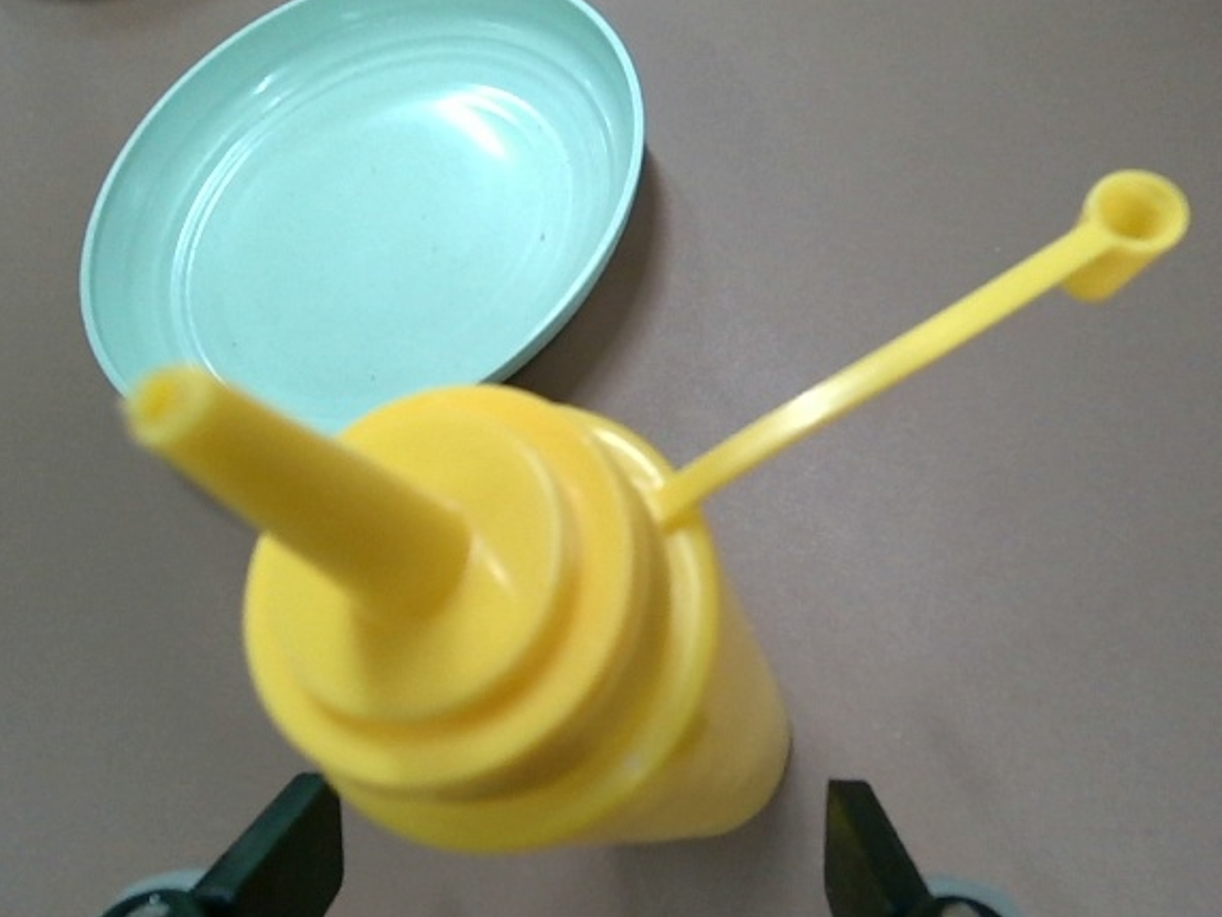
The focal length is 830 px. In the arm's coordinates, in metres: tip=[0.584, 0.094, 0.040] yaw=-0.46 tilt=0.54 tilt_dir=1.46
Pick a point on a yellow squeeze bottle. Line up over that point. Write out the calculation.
Yellow squeeze bottle: pixel (505, 648)
Spot straight below the gripper: (592, 798)
Gap right in the image: about 0.021 m, ignoring height (the point only appears left of the landing spot because of the viewpoint)
Gap up in the image: about 0.006 m
Image right, in the arm's axes = (cos(yaw), sin(yaw)) = (cos(-0.46), sin(-0.46)) = (0.896, -0.444)
Image up, in the arm's axes = (-sin(yaw), cos(yaw)) = (0.444, 0.896)
Move = gap right * image right + gap up * image up = 0.021 * (0.896, -0.444) + 0.006 * (0.444, 0.896) = (0.021, -0.004) m
New position = tip + move = (0.584, 0.094) + (0.021, -0.004) = (0.605, 0.090) m
Length of the move = sqrt(0.021^2 + (-0.004)^2) = 0.021 m
Lined up to begin with (within 0.02 m)? 0.021 >= 0.02, so no
